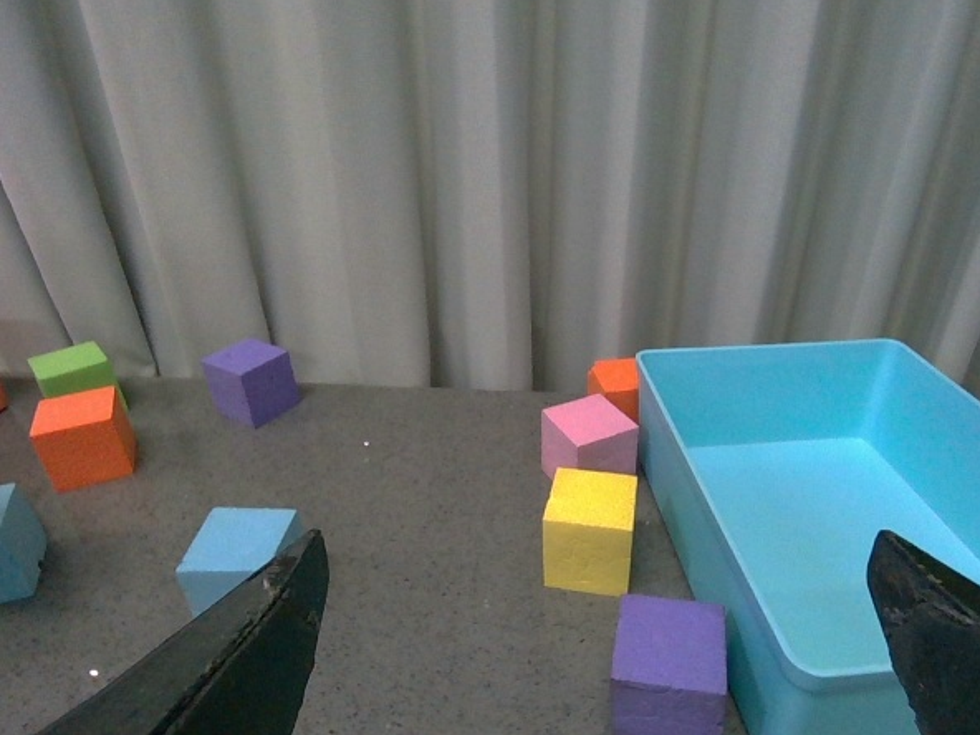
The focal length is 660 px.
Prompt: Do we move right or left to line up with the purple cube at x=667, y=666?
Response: right

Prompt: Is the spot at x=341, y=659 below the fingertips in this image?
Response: yes

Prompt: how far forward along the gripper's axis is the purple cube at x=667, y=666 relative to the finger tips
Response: 15.1 cm

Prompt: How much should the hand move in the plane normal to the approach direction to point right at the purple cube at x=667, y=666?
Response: 6.3 cm right; 22.1 cm down

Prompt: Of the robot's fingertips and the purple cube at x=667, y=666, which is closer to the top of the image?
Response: the robot's fingertips

